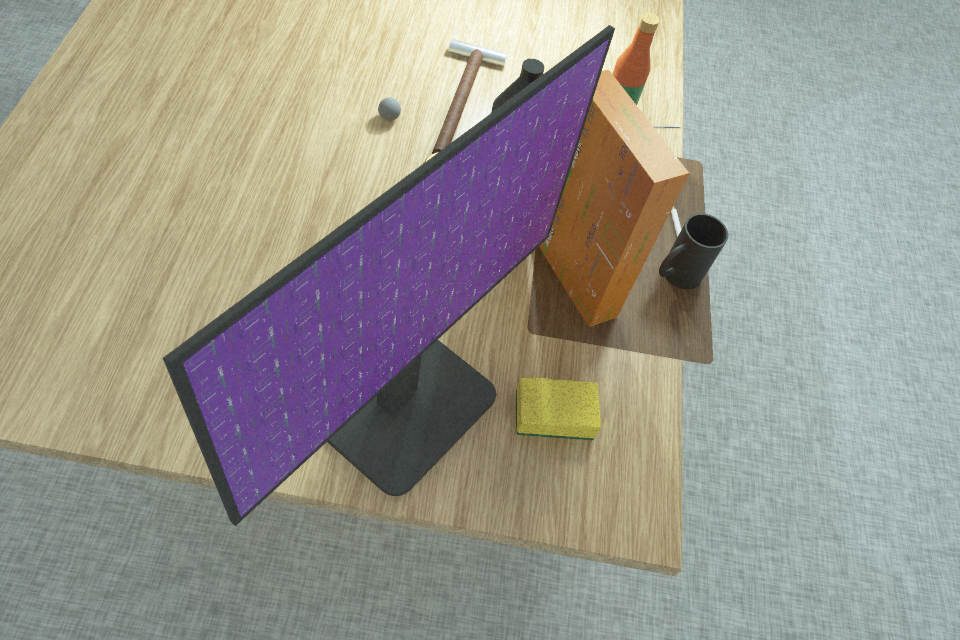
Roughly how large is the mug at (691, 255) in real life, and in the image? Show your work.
True size ≈ 12.2 cm
Opposite edges: (674, 285), (714, 217)
Apparent size = √((714 − 674)² + (285 − 217)²) = 79 px
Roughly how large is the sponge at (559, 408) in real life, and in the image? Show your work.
True size ≈ 11.5 cm
Opposite edges: (516, 405), (599, 411)
Apparent size = √((599 − 516)² + (411 − 405)²) = 83 px
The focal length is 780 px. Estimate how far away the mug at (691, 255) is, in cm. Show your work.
Depth = focal length × true size / apparent size = 780 × 12.2 / 79 = 120.5 cm
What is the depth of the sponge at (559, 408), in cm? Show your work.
Depth = focal length × true size / apparent size = 780 × 11.5 / 83 = 108.1 cm
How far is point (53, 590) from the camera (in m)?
1.451
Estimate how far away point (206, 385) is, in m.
0.600
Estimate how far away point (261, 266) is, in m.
1.181
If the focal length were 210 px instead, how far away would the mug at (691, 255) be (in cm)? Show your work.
Depth = focal length × true size / apparent size = 210 × 12.2 / 79 = 32.4 cm
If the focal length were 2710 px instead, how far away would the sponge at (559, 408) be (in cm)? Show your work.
Depth = focal length × true size / apparent size = 2710 × 11.5 / 83 = 375.5 cm
